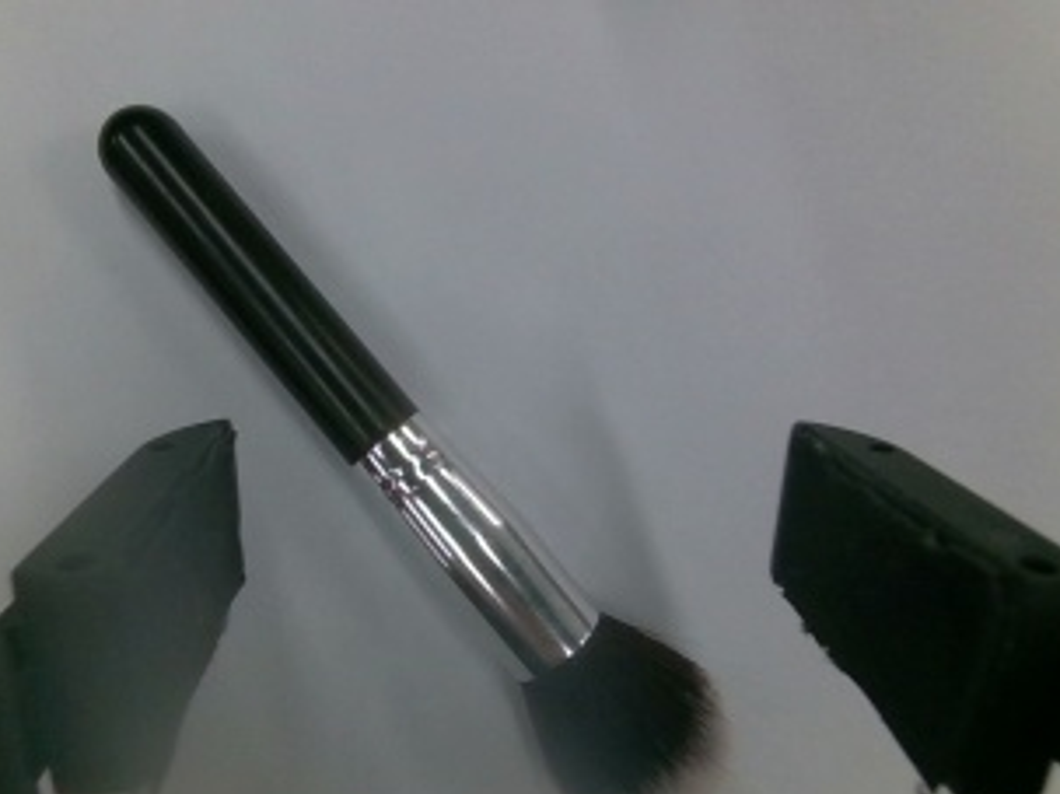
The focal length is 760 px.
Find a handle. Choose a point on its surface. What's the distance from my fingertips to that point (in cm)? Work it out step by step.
Where the fingertips would meet: pixel (499, 462), depth ~ 11.2 cm
Handle: pixel (320, 358), depth ~ 13.9 cm
Ahead = object depth - fingertip depth = 13.9 - 11.2 = 2.7 cm
Right of the fingertips ~ -3.1 cm
Down from the fingertips ~ -1.7 cm
Total distance = sqrt(ahead**2 + right**2 + down**2) = sqrt(2.7**2 + (-3.1)**2 + (-1.7)**2) = 4.4 cm
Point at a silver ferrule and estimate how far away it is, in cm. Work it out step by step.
Position in the image: (505, 571)
Opposite edges: (394, 430), (570, 657)
Apparent size = sqrt((570 - 394)**2 + (657 - 430)**2) = 287 px
True size ~ 5.1 cm
Distance = focal length * true size / apparent size = 760 * 5.1 / 287 = 13.5 cm
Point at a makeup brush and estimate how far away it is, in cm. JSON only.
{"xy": [617, 697], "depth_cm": 13.2}
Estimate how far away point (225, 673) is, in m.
0.153
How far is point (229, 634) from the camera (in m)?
0.153
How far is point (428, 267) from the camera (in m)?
0.154
